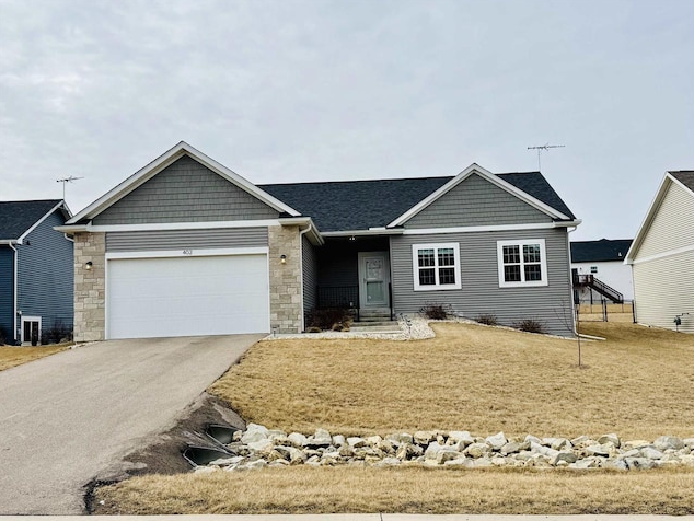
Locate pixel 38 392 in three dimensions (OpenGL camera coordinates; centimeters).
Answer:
(-556, -238, -1140)

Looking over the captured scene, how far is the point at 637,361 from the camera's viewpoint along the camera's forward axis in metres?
16.0

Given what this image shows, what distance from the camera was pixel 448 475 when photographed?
7.02 m

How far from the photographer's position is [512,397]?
1204cm

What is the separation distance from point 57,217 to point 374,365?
68.8ft

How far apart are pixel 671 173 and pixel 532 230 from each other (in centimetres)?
773

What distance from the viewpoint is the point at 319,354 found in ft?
47.5

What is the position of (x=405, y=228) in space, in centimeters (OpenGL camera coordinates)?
(201, 111, -2172)

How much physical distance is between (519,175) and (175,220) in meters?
14.6

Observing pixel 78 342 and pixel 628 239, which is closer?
pixel 78 342

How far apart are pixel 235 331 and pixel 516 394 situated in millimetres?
8813

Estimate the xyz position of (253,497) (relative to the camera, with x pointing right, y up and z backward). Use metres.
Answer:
(-0.87, -2.20, -5.86)

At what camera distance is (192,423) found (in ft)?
30.3

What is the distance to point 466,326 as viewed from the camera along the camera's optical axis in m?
19.4

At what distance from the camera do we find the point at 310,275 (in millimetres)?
21268

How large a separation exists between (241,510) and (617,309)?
142 feet

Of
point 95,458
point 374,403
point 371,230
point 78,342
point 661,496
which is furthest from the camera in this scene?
point 371,230

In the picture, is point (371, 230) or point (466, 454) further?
point (371, 230)

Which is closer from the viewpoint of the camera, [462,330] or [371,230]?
[462,330]

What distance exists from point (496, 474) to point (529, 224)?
15384mm

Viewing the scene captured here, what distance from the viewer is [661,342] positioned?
21419 mm

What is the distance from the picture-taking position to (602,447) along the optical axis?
8.70 metres

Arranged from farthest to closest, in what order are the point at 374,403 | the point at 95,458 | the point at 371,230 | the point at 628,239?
the point at 628,239 → the point at 371,230 → the point at 374,403 → the point at 95,458
